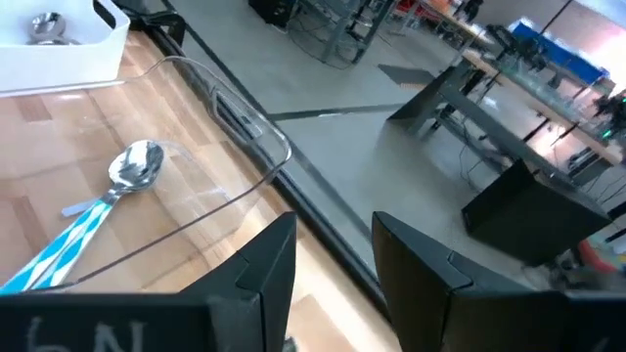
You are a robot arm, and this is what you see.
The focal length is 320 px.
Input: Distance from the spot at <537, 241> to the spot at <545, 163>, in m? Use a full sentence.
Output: distance from the spot at <545, 163> to the spot at <537, 241> is roughly 0.52 m
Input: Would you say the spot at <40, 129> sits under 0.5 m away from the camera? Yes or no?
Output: yes
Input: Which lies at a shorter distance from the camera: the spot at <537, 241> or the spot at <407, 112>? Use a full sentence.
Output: Of the spot at <537, 241> and the spot at <407, 112>, the one in front from the camera's view is the spot at <537, 241>.
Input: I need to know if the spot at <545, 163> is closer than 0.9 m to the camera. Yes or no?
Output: no
